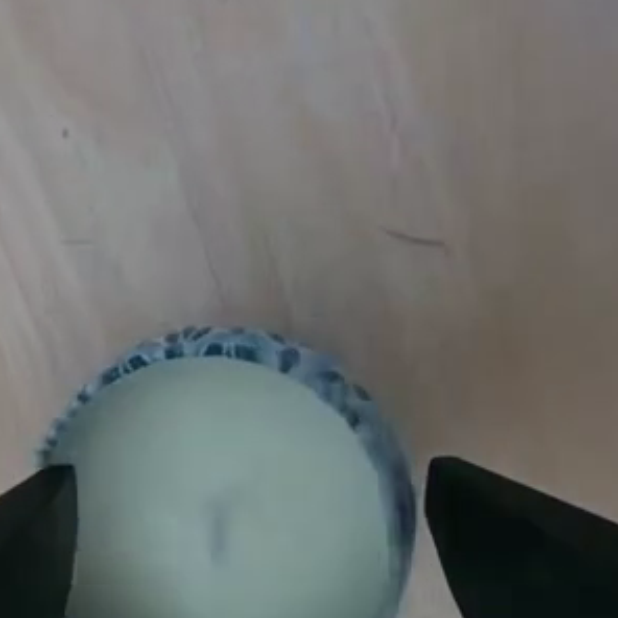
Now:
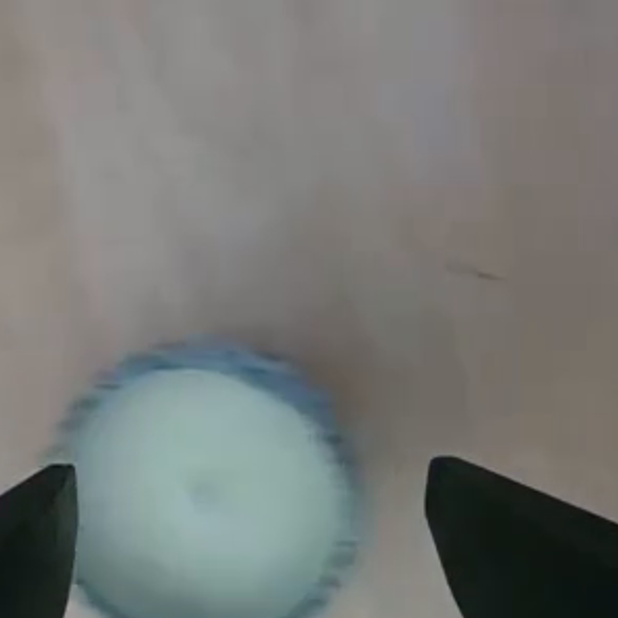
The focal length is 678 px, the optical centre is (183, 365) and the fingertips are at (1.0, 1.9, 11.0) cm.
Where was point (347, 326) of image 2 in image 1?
[291, 313]
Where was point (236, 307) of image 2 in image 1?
[157, 306]
